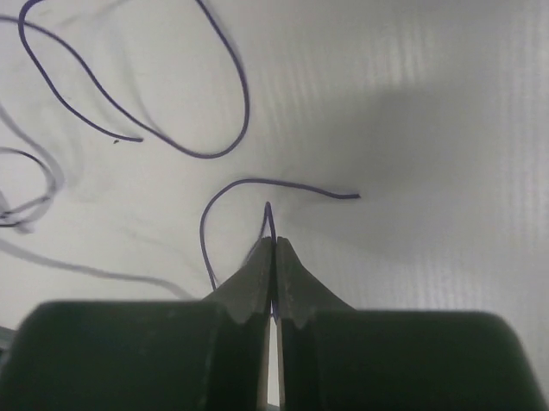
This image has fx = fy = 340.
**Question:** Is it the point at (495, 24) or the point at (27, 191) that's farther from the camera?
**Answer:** The point at (27, 191)

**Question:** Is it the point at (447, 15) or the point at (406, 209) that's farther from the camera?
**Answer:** The point at (406, 209)

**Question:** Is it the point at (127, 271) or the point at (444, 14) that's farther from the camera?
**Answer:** The point at (127, 271)

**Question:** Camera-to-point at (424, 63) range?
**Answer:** Around 118 millimetres

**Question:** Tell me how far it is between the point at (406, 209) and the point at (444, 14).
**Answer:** Around 71 millimetres

